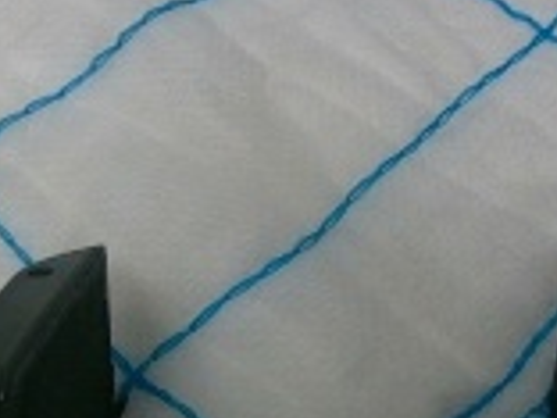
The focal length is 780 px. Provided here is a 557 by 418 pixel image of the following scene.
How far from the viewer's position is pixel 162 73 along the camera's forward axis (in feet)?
0.445

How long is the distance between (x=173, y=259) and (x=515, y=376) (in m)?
0.052

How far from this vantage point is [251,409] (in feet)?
0.343

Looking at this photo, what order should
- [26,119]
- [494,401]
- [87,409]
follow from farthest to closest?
[26,119]
[494,401]
[87,409]

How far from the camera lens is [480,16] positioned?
0.474 feet

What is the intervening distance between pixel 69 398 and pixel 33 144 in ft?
0.202

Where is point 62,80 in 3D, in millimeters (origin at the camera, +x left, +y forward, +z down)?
(37, 135, -22)

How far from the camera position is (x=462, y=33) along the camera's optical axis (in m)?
0.142

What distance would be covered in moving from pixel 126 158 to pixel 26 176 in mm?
16

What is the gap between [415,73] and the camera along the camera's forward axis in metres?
0.137

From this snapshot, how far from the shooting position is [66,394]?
2.96 inches

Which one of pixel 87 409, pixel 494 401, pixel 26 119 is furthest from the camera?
pixel 26 119

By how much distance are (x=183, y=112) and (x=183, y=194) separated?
16mm

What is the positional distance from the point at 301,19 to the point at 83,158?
0.047m

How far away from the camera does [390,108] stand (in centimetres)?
13.3

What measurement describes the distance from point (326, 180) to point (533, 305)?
37 mm

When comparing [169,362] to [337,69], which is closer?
[169,362]

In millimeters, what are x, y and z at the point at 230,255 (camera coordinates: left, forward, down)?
(7, 117, 7)

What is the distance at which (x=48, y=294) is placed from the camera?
0.258ft

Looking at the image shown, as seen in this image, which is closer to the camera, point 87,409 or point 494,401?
point 87,409

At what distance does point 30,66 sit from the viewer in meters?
0.136

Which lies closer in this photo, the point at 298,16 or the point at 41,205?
the point at 41,205

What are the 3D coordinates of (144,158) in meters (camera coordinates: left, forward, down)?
(0.022, 0.126, -0.008)
